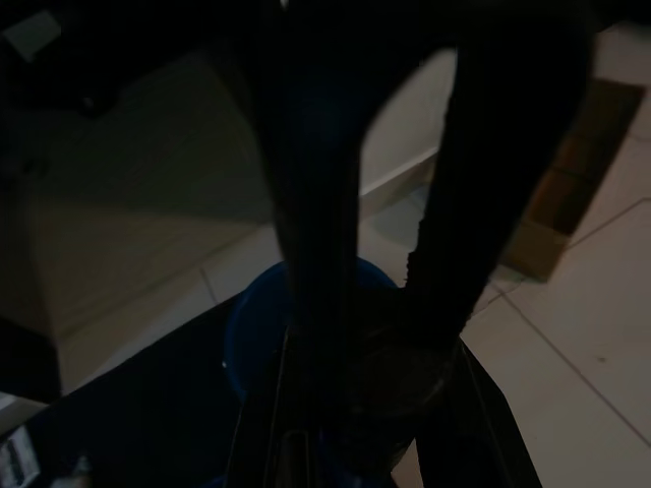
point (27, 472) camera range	80 cm.
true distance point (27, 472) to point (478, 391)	104 cm.
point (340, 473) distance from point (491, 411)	3 cm.
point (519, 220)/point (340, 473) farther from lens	Point (340, 473).
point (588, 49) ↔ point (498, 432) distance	5 cm.
